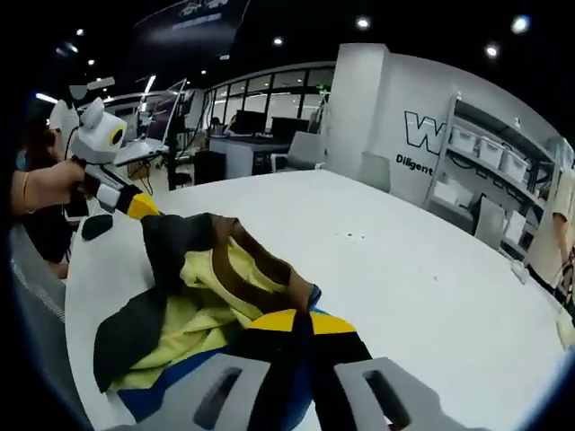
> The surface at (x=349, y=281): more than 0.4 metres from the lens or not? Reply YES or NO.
NO
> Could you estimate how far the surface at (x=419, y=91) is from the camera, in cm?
I'd estimate 136.5 centimetres.
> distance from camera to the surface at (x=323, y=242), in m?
The depth is 0.331 metres.
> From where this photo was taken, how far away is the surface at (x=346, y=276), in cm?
I'd estimate 25.7 centimetres.
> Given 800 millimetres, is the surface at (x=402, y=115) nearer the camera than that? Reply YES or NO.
NO
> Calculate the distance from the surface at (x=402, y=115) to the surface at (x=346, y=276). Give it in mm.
Approximately 2145 millimetres.
